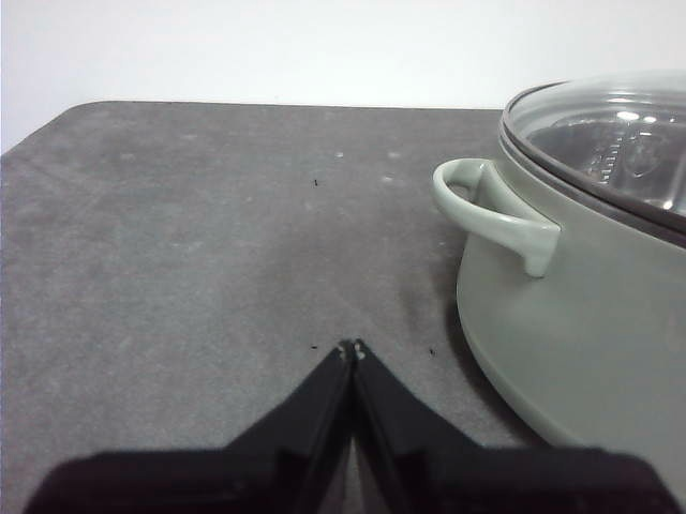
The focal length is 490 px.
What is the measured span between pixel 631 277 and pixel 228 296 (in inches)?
10.05

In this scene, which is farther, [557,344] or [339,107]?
[339,107]

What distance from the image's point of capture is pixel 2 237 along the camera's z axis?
39.9 centimetres

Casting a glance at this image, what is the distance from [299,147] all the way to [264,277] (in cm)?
27.5

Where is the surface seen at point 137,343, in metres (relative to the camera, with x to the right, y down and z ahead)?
(-0.133, 0.053, 0.304)

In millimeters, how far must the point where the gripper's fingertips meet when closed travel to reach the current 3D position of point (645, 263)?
112

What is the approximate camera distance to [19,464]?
23.3 cm

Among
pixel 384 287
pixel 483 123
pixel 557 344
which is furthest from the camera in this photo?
pixel 483 123

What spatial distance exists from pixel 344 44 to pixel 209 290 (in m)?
0.495

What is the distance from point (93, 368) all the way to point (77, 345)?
26 mm

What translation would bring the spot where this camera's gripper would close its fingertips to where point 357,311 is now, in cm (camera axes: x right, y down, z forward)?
(0.5, 1.0, 20.6)

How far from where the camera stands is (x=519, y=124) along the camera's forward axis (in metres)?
0.267

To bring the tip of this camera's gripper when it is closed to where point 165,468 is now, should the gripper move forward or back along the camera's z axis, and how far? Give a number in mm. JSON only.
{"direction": "back", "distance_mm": 78}

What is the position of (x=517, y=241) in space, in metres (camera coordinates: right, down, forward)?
(0.067, -0.007, 0.197)

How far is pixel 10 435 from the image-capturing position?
0.246 metres

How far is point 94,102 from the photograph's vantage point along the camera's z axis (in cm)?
72.0

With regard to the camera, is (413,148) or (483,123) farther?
(483,123)

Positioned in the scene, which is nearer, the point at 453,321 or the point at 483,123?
the point at 453,321

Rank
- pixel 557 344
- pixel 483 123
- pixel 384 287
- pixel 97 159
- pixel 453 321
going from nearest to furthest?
pixel 557 344 < pixel 453 321 < pixel 384 287 < pixel 97 159 < pixel 483 123

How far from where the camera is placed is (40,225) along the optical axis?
1.366 ft

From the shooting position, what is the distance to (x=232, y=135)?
625 mm

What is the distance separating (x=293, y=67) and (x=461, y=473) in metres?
0.737

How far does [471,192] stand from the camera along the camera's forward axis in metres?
0.251

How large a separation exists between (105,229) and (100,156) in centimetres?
17.4

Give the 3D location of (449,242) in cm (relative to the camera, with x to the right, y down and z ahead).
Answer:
(8.5, -1.3, 41.9)

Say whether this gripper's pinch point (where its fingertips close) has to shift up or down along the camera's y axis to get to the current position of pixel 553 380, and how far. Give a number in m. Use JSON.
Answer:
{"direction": "down", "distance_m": 0.028}

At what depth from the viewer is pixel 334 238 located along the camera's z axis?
1.372ft
